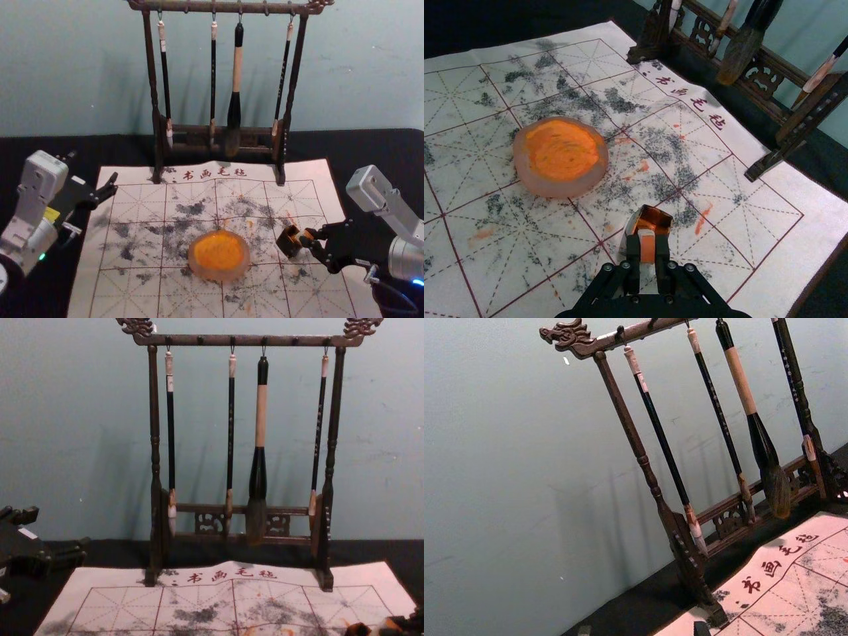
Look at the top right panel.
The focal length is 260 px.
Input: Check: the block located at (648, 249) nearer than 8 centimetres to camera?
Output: no
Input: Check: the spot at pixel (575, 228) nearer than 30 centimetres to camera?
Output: yes
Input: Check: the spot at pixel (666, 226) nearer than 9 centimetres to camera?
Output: no
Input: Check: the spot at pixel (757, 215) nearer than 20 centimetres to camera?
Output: no
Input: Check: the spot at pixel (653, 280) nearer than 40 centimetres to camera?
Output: yes
